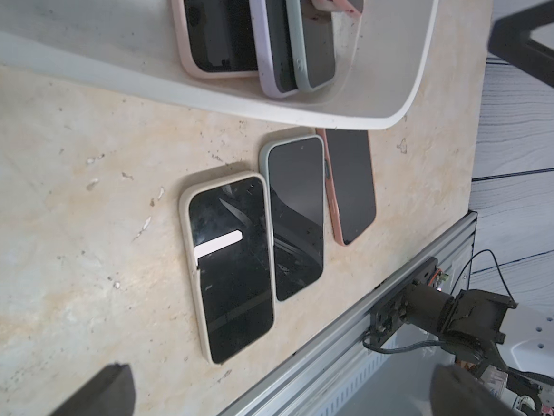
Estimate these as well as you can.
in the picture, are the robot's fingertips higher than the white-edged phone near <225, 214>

no

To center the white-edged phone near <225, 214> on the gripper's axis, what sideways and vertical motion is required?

left: 4 cm and down: 4 cm

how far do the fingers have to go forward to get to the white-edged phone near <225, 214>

15 cm

